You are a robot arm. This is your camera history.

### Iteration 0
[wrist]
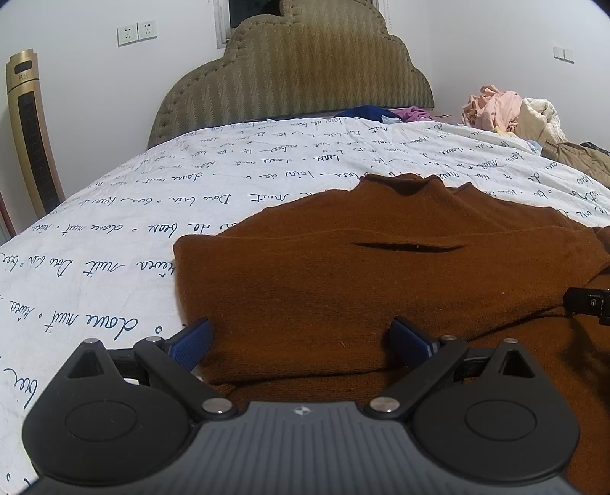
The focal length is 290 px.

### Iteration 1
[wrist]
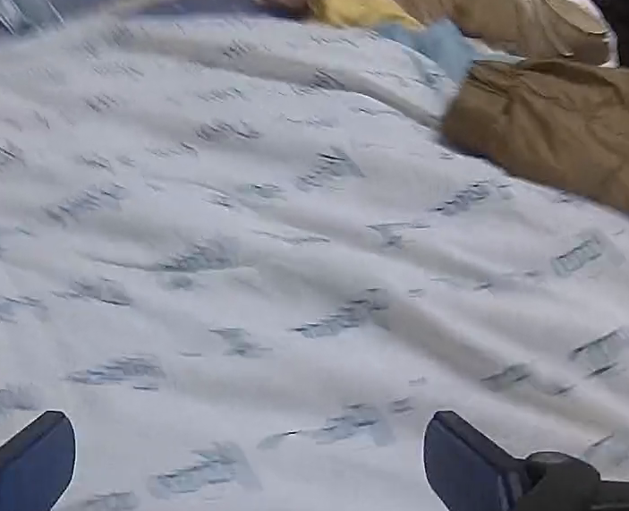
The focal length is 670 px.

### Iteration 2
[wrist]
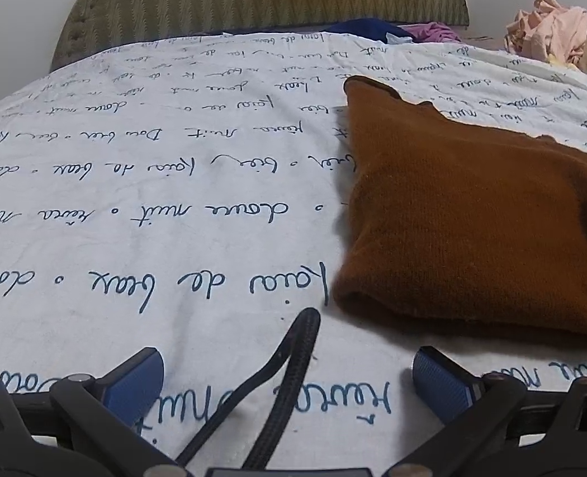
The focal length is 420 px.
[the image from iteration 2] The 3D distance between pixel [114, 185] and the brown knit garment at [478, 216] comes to 0.234 metres.
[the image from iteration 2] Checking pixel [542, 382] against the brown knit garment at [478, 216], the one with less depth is pixel [542, 382].
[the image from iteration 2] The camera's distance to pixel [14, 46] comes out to 0.901 metres.
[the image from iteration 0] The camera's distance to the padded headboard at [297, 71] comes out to 1.223 metres.
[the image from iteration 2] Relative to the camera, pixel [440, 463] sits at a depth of 0.062 metres.
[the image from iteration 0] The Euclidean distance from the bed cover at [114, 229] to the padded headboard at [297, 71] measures 1.320 metres.
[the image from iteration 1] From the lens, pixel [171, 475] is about 0.251 metres away.
